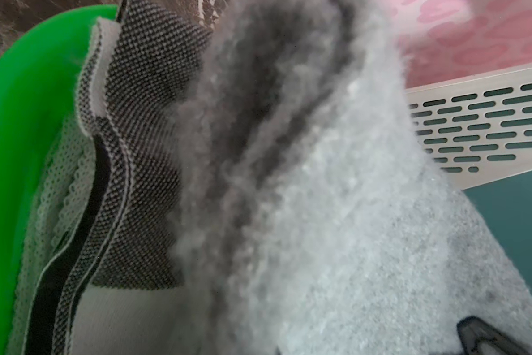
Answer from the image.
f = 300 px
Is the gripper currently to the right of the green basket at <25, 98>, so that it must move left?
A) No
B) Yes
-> B
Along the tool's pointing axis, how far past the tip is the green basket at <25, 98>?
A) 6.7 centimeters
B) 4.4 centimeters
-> B
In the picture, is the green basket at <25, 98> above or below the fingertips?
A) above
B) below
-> A
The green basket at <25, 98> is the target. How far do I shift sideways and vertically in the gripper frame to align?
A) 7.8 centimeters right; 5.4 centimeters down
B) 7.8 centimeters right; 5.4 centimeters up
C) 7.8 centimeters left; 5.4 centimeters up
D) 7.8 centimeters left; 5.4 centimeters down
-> C
